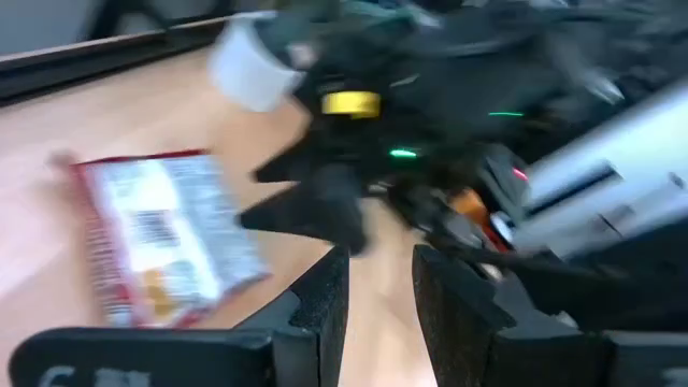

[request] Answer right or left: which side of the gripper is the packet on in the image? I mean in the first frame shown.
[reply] left
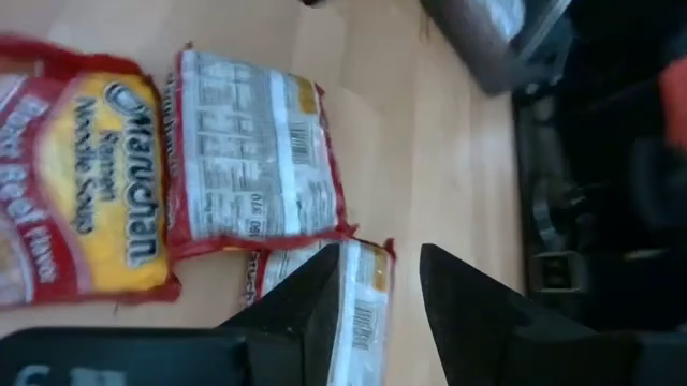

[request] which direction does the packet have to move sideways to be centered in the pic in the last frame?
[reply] right
